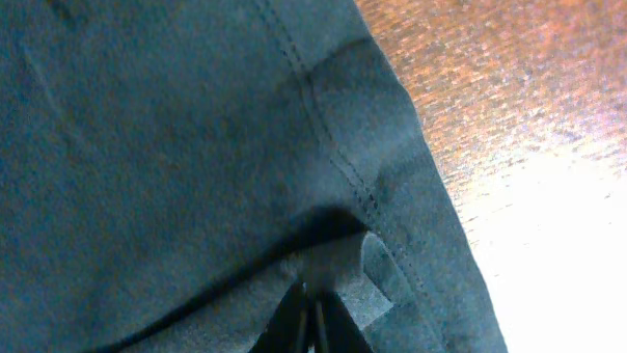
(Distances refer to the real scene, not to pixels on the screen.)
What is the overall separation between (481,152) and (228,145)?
0.250ft

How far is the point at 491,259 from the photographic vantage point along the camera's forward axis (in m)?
0.104

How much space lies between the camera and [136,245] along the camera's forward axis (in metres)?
0.117

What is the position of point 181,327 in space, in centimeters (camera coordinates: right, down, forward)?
(-4.8, 5.5, 12.0)

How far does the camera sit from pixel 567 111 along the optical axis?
94mm

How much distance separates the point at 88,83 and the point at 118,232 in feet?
0.165

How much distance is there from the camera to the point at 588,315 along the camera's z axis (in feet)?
0.341

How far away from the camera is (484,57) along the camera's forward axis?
0.094m

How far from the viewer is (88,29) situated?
10.1 centimetres

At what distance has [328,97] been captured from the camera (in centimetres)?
9.9

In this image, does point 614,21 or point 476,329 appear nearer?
point 614,21

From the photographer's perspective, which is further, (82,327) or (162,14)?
(82,327)

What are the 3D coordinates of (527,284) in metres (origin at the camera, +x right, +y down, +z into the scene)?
(0.067, 0.034, 0.104)

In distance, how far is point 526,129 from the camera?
3.77 inches

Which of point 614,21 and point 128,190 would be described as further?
point 128,190

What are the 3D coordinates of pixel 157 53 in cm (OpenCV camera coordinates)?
(-4.7, -3.7, 10.1)

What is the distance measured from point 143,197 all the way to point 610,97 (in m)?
0.143

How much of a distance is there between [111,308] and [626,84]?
0.587 feet

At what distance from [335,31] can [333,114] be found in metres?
0.024

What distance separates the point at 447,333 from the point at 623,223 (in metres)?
0.061

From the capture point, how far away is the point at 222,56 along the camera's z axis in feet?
0.328
